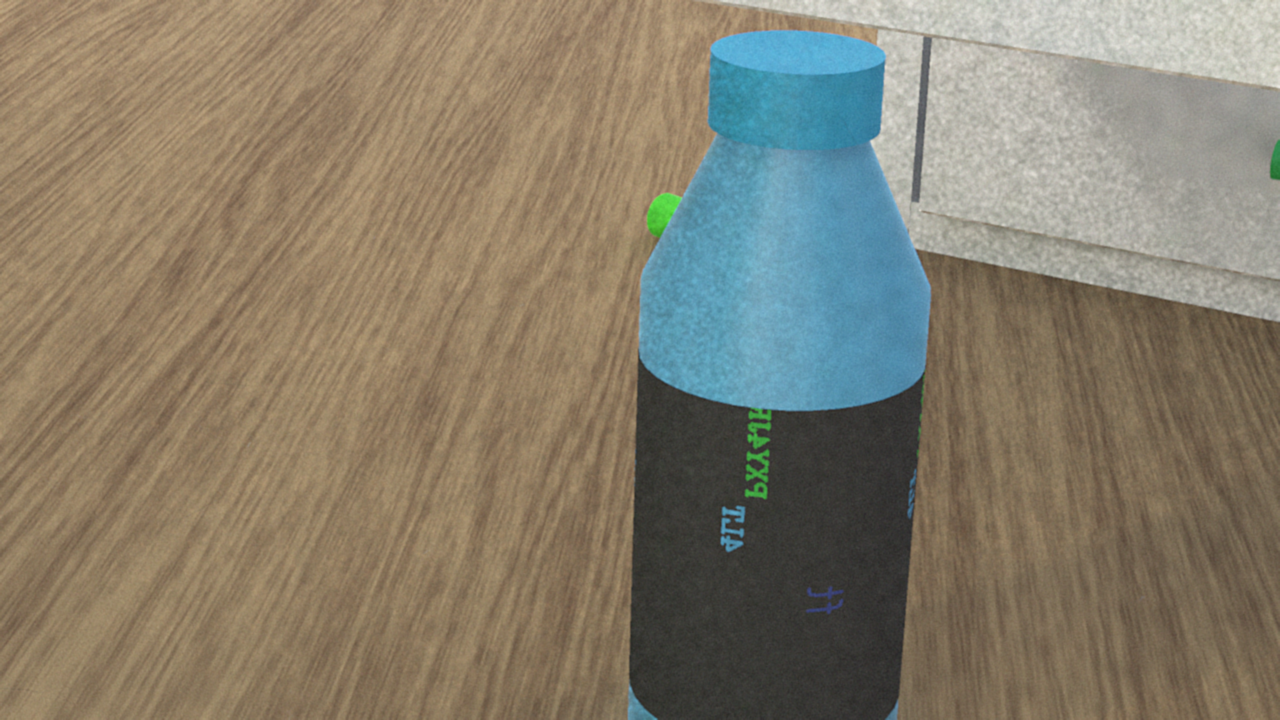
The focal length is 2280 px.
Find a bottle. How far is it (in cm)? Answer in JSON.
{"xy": [778, 403], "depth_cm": 38.6}
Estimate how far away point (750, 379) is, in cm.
38.5
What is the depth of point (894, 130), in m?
0.708
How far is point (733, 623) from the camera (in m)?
0.403
